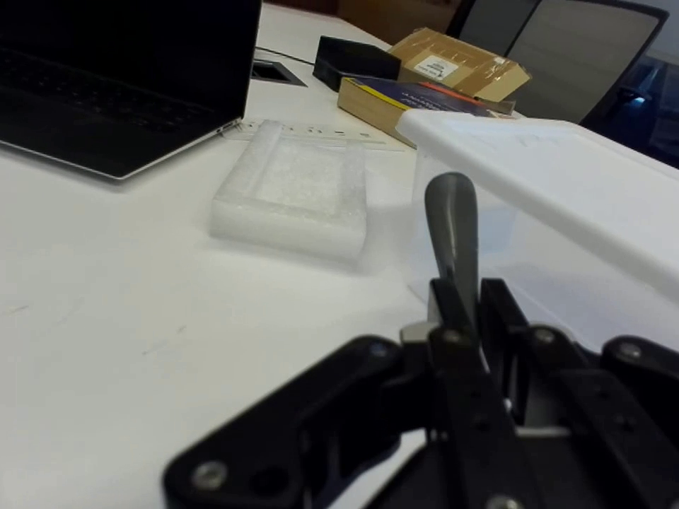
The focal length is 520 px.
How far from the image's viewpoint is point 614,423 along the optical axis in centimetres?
8.6

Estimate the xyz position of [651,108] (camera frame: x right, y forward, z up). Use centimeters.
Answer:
(205.1, 330.1, 96.3)

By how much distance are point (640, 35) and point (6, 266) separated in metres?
1.316

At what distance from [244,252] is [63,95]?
12.45 inches

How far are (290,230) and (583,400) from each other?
313mm

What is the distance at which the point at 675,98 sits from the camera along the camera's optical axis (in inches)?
132.62

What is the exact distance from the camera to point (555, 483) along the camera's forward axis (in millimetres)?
82

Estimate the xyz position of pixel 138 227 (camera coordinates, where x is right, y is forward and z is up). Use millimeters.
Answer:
(-143, 382, 20)

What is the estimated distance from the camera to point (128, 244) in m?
0.361

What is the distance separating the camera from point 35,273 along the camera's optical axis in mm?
315

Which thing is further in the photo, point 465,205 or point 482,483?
point 465,205

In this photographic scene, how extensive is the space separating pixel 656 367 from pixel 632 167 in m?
0.323

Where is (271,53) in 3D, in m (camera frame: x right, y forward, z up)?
(-0.138, 1.081, 0.415)

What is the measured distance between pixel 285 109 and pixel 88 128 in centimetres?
31.1

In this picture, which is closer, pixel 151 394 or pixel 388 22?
pixel 151 394

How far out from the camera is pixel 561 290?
0.274 m

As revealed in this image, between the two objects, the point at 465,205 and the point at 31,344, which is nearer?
the point at 465,205

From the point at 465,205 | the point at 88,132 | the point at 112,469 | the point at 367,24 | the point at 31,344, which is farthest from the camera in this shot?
the point at 367,24

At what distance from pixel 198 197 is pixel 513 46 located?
1434 mm

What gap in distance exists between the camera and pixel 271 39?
1228mm

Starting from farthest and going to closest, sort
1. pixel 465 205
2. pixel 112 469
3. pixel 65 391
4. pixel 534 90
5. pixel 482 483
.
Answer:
pixel 534 90 > pixel 65 391 > pixel 112 469 > pixel 465 205 > pixel 482 483

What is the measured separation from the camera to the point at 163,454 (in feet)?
0.748

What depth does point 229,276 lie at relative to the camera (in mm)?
354
